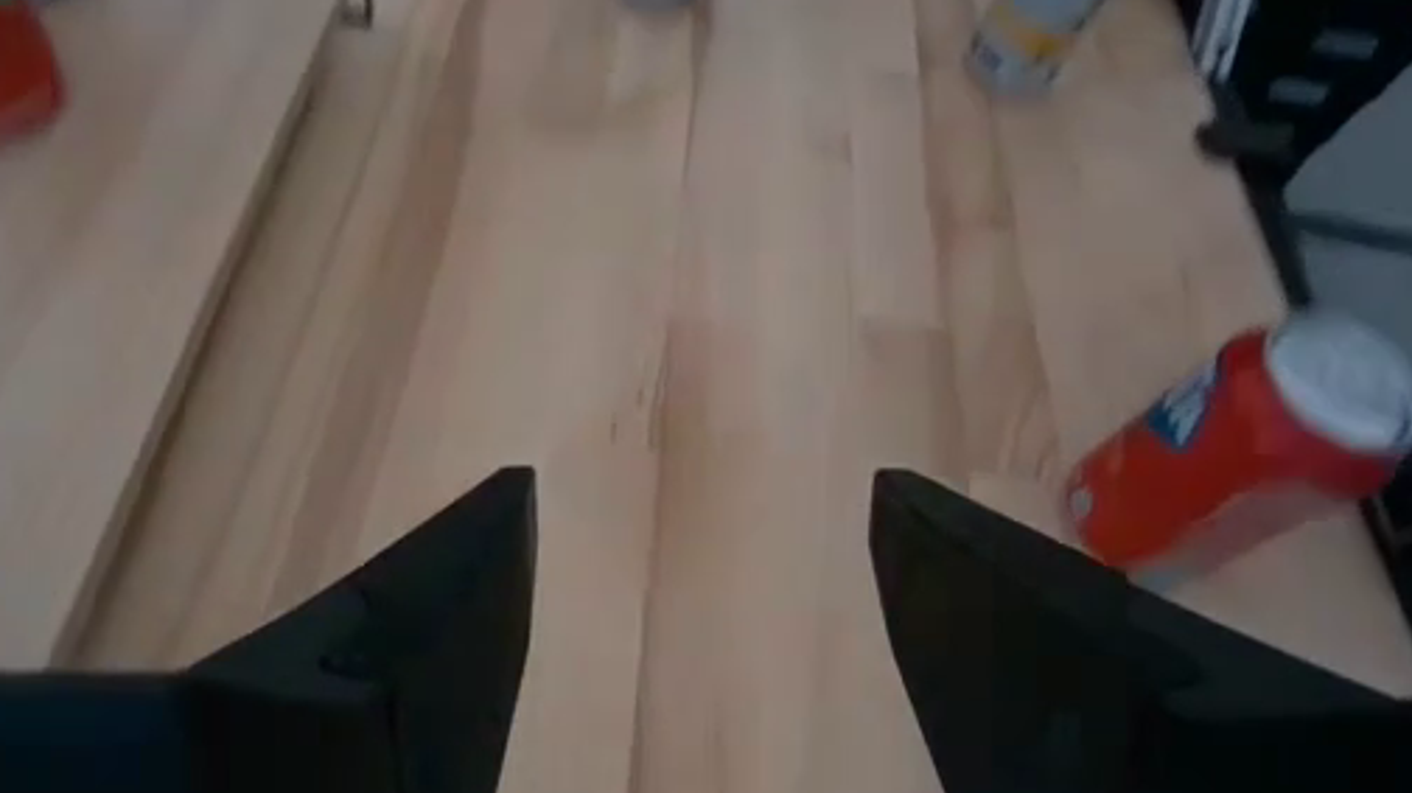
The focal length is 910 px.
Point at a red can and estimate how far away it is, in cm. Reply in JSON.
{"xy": [1278, 435], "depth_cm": 29.8}
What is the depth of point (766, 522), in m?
0.378
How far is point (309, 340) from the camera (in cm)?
39.3
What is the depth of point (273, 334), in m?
0.392
